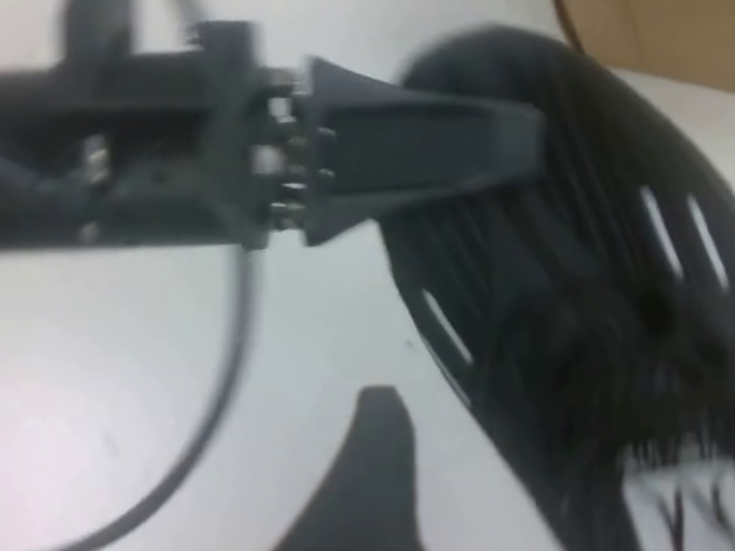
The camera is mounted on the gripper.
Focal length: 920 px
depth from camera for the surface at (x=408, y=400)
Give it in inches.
Approximately 18.9 in.

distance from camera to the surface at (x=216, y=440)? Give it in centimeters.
The surface at (x=216, y=440) sits about 52.4 cm away.

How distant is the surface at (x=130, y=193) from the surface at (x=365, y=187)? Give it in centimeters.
That's roughly 7.1 cm.

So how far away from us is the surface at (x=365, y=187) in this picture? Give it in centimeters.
Roughly 27.3 cm.

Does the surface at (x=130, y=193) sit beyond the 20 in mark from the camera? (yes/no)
No.

